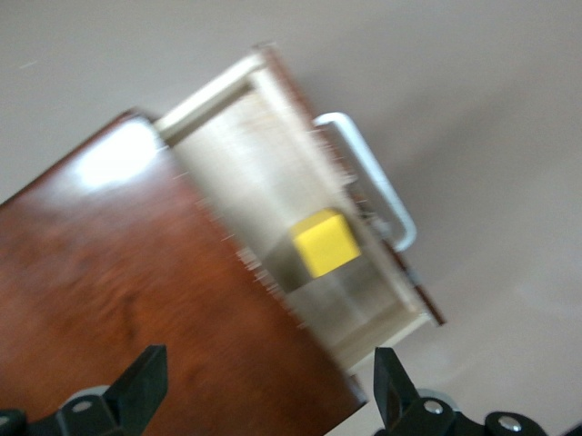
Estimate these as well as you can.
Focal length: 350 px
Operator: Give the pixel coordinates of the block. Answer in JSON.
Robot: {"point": [323, 243]}
